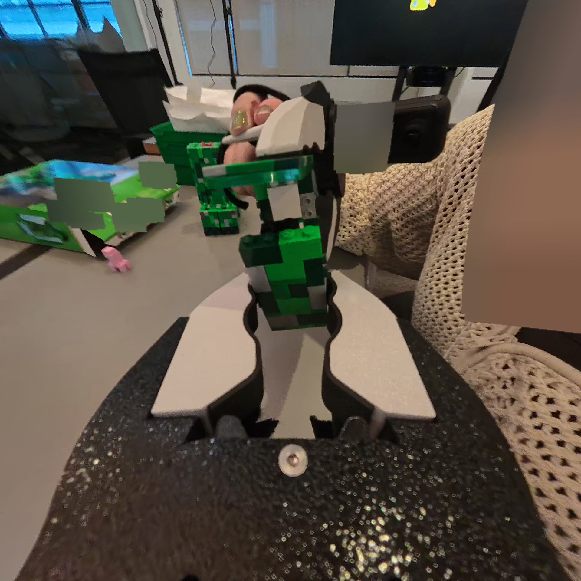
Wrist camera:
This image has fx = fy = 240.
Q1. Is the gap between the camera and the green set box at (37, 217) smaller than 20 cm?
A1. No

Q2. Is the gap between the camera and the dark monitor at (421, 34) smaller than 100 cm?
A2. No

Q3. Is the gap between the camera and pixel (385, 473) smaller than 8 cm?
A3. Yes

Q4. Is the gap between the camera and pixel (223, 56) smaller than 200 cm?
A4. No

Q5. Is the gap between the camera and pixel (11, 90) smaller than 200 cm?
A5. No

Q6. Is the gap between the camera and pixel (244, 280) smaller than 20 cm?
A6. Yes

